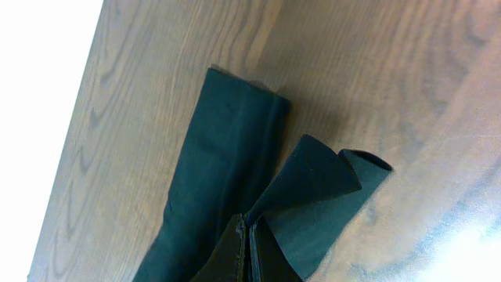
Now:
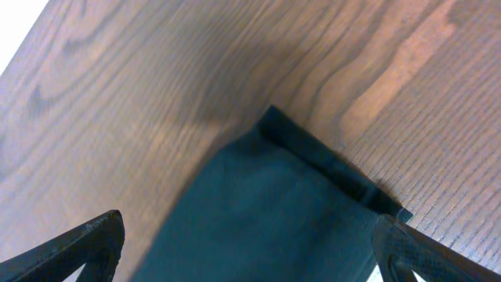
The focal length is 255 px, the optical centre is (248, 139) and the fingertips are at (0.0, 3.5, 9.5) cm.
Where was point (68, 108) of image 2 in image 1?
[110, 115]
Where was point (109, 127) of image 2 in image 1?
[132, 117]
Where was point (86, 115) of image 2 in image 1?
[119, 115]
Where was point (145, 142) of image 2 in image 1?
[152, 118]
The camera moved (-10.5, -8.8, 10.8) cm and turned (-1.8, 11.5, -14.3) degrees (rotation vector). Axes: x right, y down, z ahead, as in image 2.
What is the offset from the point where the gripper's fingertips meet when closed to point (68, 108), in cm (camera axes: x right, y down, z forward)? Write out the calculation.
Match in image 1: (110, 115)
Lens distortion: small
Corrected for the turn = (110, 115) rotated by (1.8, -11.5, 14.3) degrees = (48, 58)
Disparity in y = 58 − 108 = -50 px
Pixels from centre = 58 − 139 = -81 px
Depth = (focal length × move down − pixels from centre × move ahead) ÷ disparity = (255 × (-8.8) − (-81) × 10.8) ÷ (-50) = (-2244 − (-874.8)) ÷ (-50) = -1369.2 ÷ (-50) = 27.4 cm
Right of the camera ≈ -19.5 cm
Down from the camera ≈ -3.4 cm
Offset = (right, down, depth) − fingertips = (-19.5, -3.4, 27.4) − (0.0, 3.5, 9.5) = (-19.5, -6.9, 17.9) cm
Is that point where the fingertips would close? no
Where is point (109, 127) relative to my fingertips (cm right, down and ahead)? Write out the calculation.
Match in image 1: (132, 117)
Lens distortion: small
Corrected for the turn = (132, 117) rotated by (1.8, -11.5, 14.3) degrees = (75, 67)
Disparity in y = 67 − 127 = -60 px
Pixels from centre = 67 − 139 = -72 px
Depth = (focal length × move down − pixels from centre × move ahead) ÷ disparity = (255 × (-8.8) − (-72) × 10.8) ÷ (-60) = (-2244 − (-777.6)) ÷ (-60) = -1466.4 ÷ (-60) = 24.4 cm
Right of the camera ≈ -13.5 cm
Down from the camera ≈ -1.2 cm
Offset = (right, down, depth) − fingertips = (-13.5, -1.2, 24.4) − (0.0, 3.5, 9.5) = (-13.5, -4.7, 14.9) cm
Is that point where the fingertips would close? no
